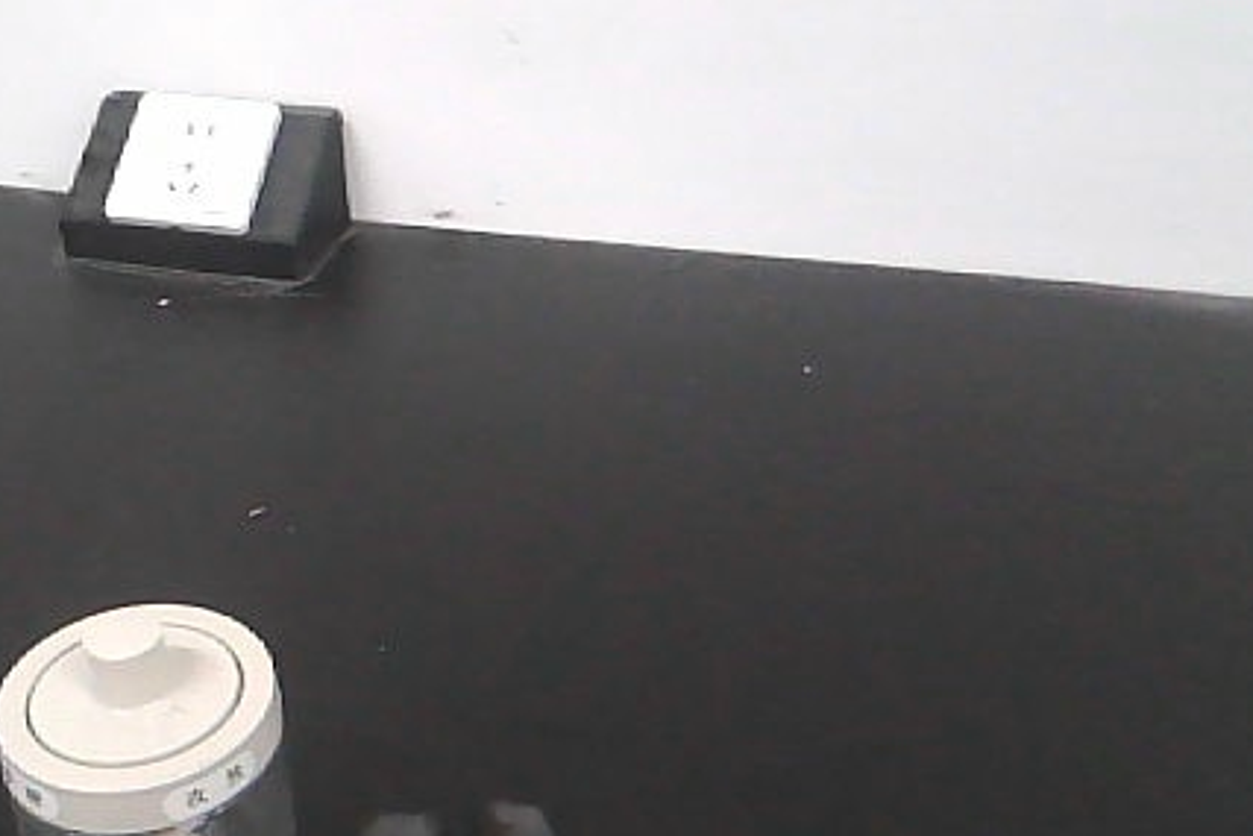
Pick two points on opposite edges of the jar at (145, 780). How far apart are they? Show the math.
Real span ≈ 7.3 cm
Opposite edges: (17, 809), (280, 751)
Apparent span = √((280 − 17)² + (809 − 751)²) = 269 px
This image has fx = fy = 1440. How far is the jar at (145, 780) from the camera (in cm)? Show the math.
Distance from the camera = focal length × real span / apparent span = 1440 × 7.3 / 269 = 39.1 cm
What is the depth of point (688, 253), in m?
0.824
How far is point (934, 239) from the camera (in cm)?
78.9
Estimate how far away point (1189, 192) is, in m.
0.740
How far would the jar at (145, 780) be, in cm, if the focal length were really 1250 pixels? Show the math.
Distance from the camera = focal length × real span / apparent span = 1250 × 7.3 / 269 = 33.9 cm
